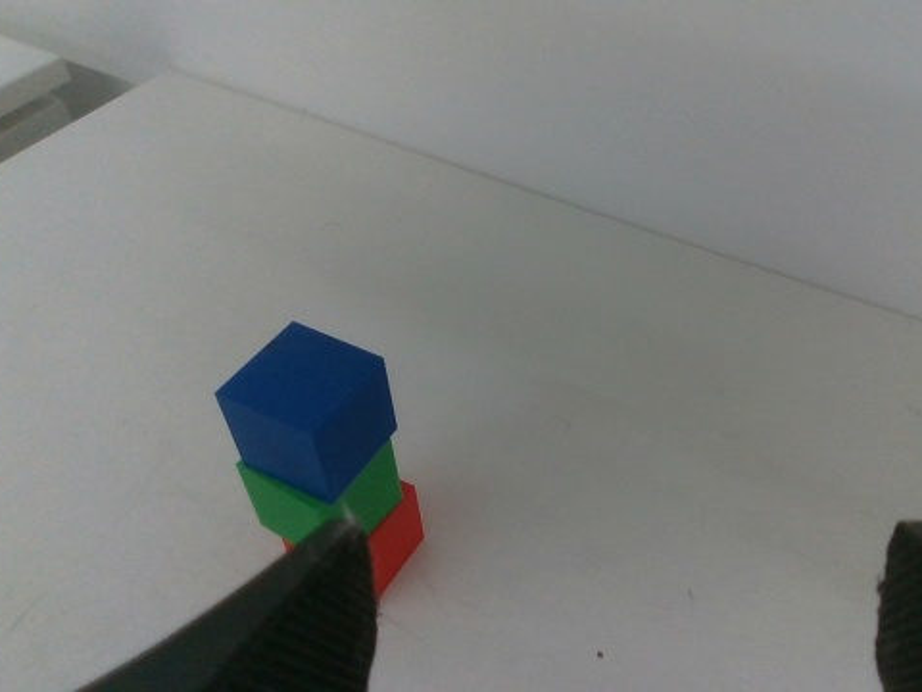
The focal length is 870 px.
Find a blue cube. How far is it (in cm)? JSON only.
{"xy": [306, 404], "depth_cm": 37.6}
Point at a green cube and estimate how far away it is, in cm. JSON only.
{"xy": [292, 512], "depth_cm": 41.8}
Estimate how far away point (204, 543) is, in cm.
49.4
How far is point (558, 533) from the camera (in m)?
0.502
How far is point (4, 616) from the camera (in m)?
0.461
